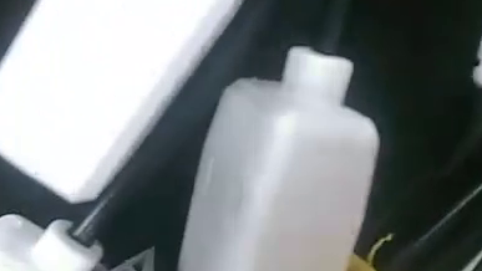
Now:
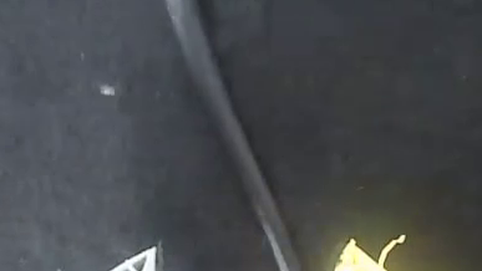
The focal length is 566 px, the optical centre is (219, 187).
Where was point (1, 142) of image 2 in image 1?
out of view
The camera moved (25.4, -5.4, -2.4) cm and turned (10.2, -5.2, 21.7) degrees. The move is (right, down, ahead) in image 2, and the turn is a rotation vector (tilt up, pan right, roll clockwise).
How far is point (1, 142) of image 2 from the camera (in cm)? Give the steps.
In image 1: out of view, so can't triangulate
Estimated depth ≈ 12.4 cm
